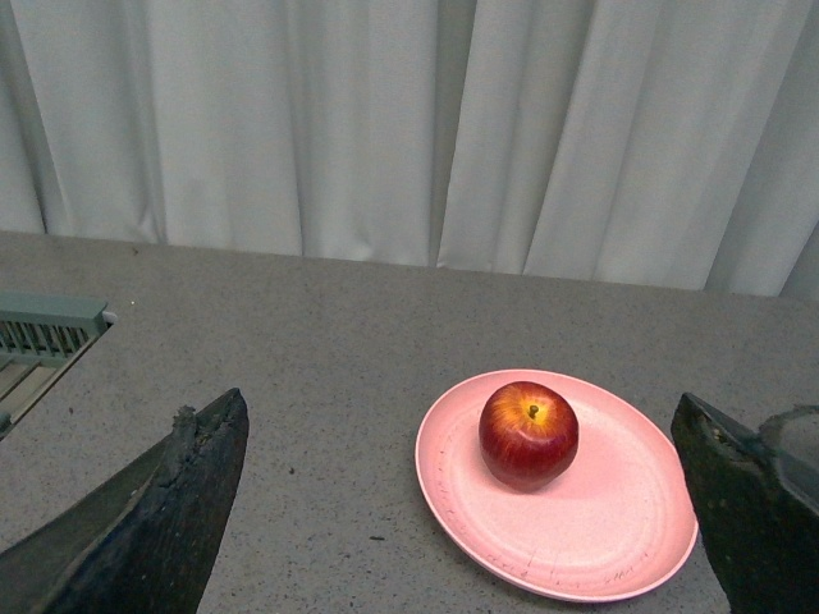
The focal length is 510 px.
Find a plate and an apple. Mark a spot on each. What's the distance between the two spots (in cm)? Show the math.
Plate: at (607, 531), depth ≈ 39.3 cm
Apple: at (527, 427), depth ≈ 39.1 cm
Offset in the image plane ≈ 10.3 cm
Depth offset = 39.3 - 39.1 = 0.2 cm
Straight-line distance = sqrt(offset in the image plane^2 + depth offset^2) = sqrt(10.3^2 + 0.2^2) = 10.3 cm
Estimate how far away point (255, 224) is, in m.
0.749
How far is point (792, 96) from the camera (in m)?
0.613
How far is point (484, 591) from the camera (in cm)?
35.4
